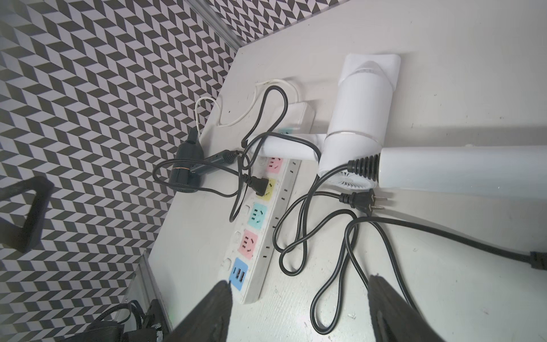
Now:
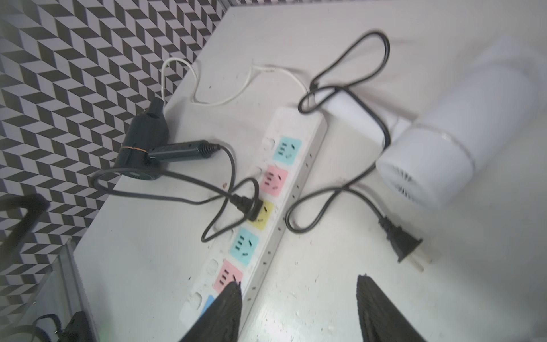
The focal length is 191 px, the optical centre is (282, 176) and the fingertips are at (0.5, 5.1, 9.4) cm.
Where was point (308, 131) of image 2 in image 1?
[297, 118]
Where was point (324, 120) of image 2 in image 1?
[309, 107]
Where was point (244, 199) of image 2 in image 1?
[253, 179]
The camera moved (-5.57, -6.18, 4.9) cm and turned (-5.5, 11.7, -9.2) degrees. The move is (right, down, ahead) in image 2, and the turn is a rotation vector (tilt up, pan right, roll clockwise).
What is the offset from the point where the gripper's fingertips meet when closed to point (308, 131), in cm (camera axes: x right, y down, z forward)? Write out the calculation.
Match in image 1: (297, 118)
Lens distortion: small
Without the rotation = (297, 118) rotated by (5.5, -11.7, 9.2) degrees = (269, 97)
Shift in x = 269 - 308 = -39 px
Pixels from centre = 269 - 282 = -13 px
Depth = (focal length · move right - pixels from centre · move ahead) / shift = (191 · (-5.57) - (-13) · 4.9) / (-39) = (-1063.87 - (-63.7)) / (-39) = -1000.17 / (-39) = 25.6 cm
Right of the camera ≈ 3.5 cm
Down from the camera ≈ -5.6 cm
From the fingertips = (right, down, depth) - fingertips = (3.5, -5.6, 25.6) - (0.5, 5.1, 9.4) = (3.0, -10.7, 16.2) cm
Between the fingers? no
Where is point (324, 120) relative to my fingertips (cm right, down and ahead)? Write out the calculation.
Match in image 1: (309, 107)
Lens distortion: small
Without the rotation = (309, 107) rotated by (5.5, -11.7, 9.2) degrees = (283, 89)
Shift in x = 283 - 324 = -41 px
Pixels from centre = 283 - 282 = 1 px
Depth = (focal length · move right - pixels from centre · move ahead) / shift = (191 · (-5.57) - 1 · 4.9) / (-41) = (-1063.87 - 4.9) / (-41) = -1068.77 / (-41) = 26.1 cm
Right of the camera ≈ 5.7 cm
Down from the camera ≈ -7.2 cm
From the fingertips = (right, down, depth) - fingertips = (5.7, -7.2, 26.1) - (0.5, 5.1, 9.4) = (5.2, -12.3, 16.7) cm
Between the fingers? no
